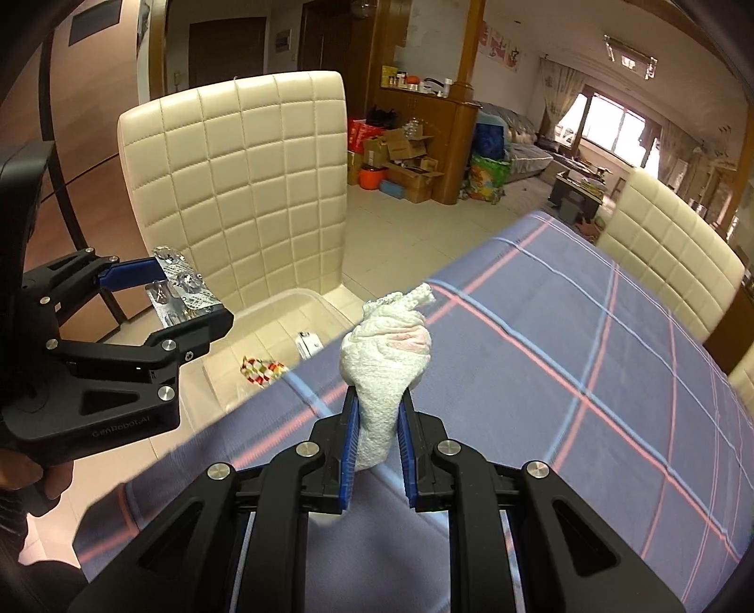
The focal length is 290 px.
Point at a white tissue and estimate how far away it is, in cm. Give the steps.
Location: (386, 352)
Edge pixels: (341, 373), (419, 378)
Size in pixels = sqrt((419 - 341)**2 + (378 - 373)**2) = 78 px
Actual size ~ 3.1 cm
Depth = focal length * actual size / size in pixels = 290 * 3.1 / 78 = 11.5 cm
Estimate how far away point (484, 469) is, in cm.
6.6
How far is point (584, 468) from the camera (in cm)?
16.2
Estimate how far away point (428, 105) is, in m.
1.733
